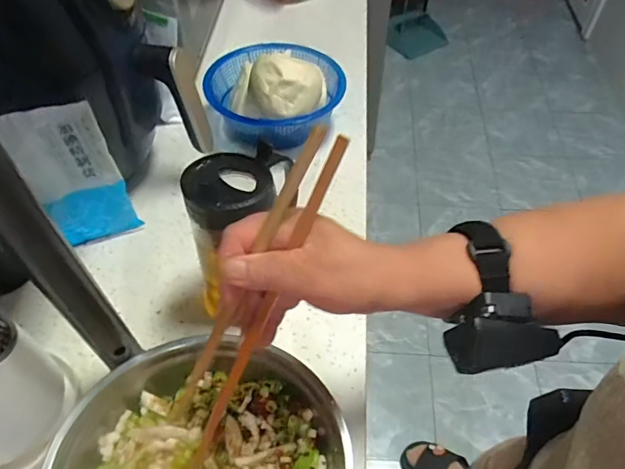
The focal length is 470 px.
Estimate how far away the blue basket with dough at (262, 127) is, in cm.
61.8
